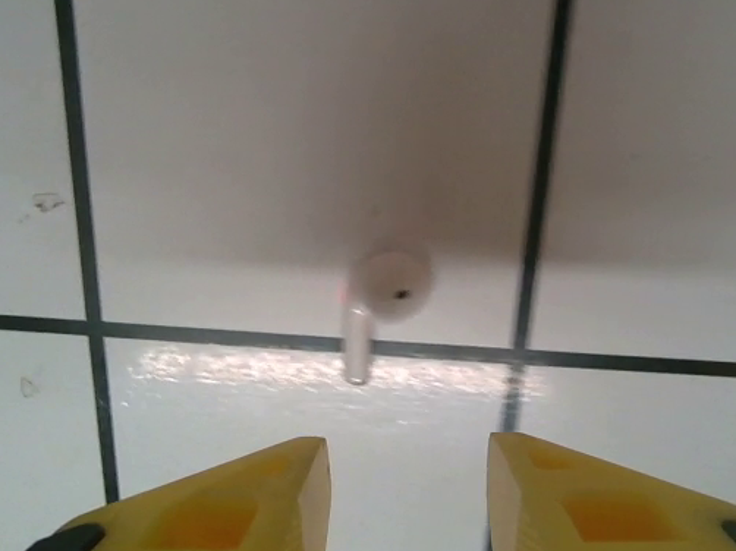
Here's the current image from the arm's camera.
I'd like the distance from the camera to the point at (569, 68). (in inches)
approx. 4.4 inches
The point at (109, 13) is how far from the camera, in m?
approx. 0.116 meters
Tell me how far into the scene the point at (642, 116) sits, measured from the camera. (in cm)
approx. 11.5 centimeters
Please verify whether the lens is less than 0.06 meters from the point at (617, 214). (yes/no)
no
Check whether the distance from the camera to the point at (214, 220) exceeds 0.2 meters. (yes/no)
no
